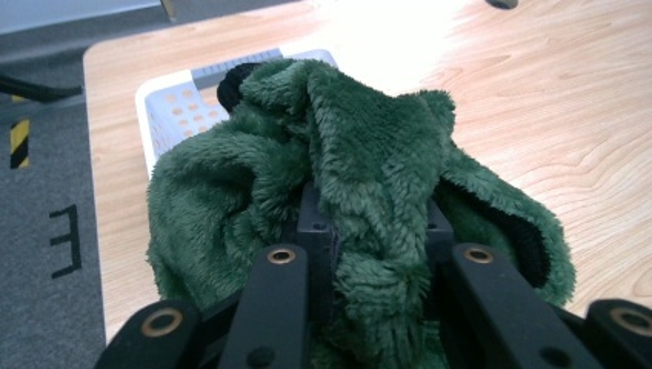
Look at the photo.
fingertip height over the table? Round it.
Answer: 18 cm
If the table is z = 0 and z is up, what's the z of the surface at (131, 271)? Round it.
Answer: 0 cm
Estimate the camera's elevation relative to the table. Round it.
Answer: 28 cm
